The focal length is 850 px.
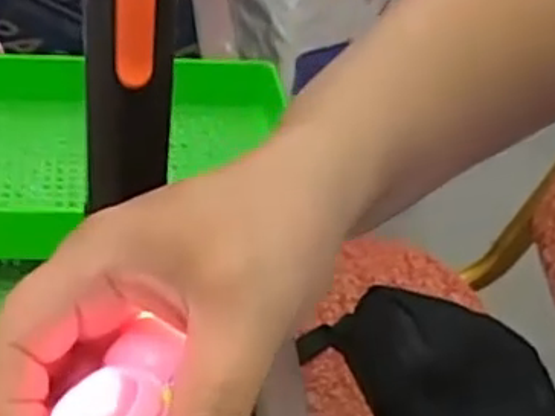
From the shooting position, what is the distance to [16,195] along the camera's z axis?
43.0 cm

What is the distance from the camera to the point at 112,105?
31.5 cm

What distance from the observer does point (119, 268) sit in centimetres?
24.9

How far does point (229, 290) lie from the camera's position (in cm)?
24.6

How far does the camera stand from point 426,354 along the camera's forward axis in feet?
2.56

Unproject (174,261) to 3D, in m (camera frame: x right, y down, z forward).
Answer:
(-0.031, 0.016, 0.250)

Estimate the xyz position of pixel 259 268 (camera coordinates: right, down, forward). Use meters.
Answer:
(-0.006, 0.018, 0.248)

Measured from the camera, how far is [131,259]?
250 mm

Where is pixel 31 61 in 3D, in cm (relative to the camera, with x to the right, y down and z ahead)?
(-14.7, -8.7, 49.2)

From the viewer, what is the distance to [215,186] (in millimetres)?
276

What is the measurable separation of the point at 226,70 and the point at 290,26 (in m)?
0.52

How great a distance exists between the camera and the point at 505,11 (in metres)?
0.36

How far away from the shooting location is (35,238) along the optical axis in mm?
390
